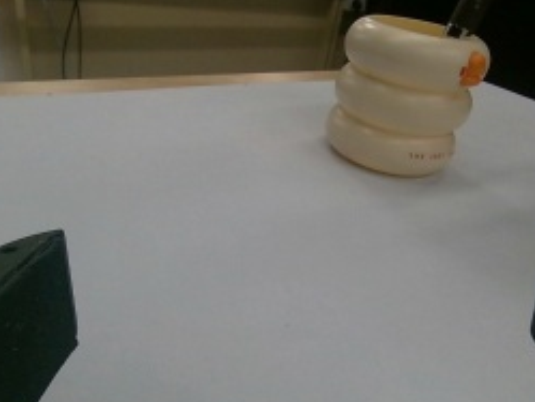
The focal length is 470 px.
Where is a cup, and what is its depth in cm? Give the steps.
Location: (409, 74)
Opposite edges: (336, 81), (470, 111)
Apparent size = sqrt((470 - 336)^2 + (111 - 81)^2) = 137 px
Physical size: about 9.8 cm
Depth = focal length * physical size / apparent size = 470 * 9.8 / 137 = 33.6 cm
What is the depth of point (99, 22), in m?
1.433
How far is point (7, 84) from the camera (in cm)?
43.9
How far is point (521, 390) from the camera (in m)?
0.190
